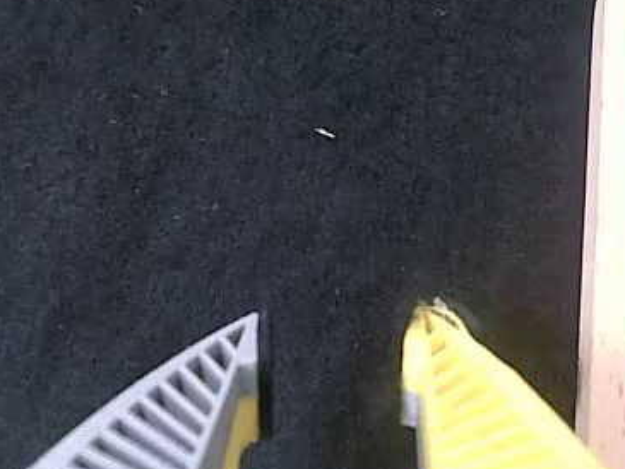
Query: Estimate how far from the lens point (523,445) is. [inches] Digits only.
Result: 4.0
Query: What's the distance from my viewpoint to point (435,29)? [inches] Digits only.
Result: 7.0
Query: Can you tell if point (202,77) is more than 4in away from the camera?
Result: yes
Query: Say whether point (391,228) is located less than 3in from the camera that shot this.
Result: no
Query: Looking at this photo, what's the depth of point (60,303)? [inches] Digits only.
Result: 6.4
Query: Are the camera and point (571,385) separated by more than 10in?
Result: no
